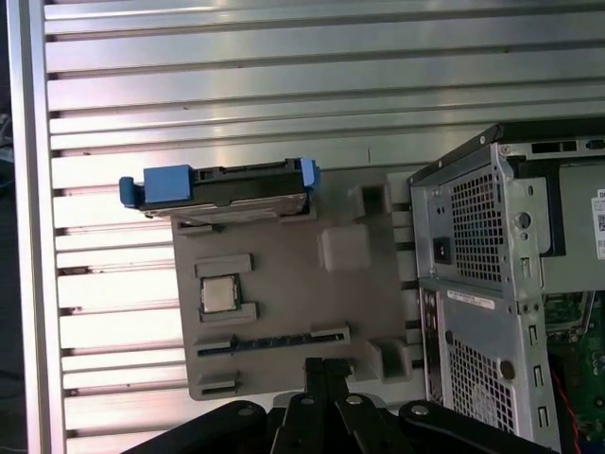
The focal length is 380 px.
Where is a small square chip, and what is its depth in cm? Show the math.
Position in the image: (220, 294)
Edges: (202, 296), (237, 292)
Size in the image = sqrt((237 - 202)^2 + (296 - 292)^2) = 35 px
True size ≈ 3.4 cm
Depth = focal length * true size / size in the image = 380 * 3.4 / 35 = 36.9 cm
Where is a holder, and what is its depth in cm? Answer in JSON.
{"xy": [284, 274], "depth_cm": 36.8}
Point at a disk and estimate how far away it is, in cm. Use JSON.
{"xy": [222, 188], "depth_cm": 22.3}
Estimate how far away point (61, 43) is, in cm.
38.1
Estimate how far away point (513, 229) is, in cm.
21.0
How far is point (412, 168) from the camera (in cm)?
38.4
